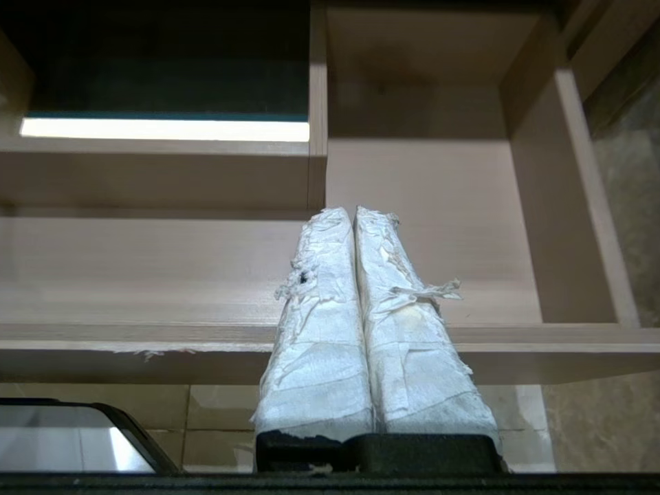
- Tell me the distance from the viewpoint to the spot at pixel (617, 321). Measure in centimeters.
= 38.8
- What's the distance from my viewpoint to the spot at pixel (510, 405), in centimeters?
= 70.7
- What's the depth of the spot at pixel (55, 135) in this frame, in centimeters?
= 58.4
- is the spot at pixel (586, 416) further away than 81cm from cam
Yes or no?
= No.
